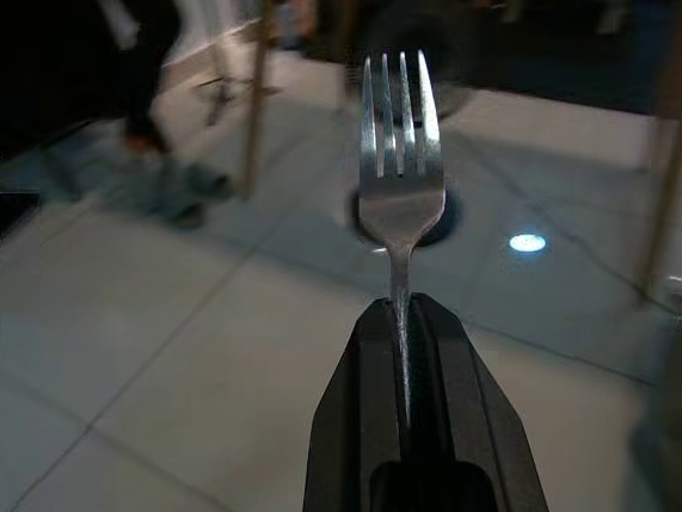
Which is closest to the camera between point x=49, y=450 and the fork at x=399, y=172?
The fork at x=399, y=172

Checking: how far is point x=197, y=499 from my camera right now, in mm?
About 814 mm

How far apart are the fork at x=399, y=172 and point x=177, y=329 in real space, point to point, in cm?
About 101.2 cm

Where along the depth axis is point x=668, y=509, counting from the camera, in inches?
About 31.3 in

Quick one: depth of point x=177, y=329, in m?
About 1.053 m

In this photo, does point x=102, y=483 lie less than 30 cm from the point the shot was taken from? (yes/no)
No

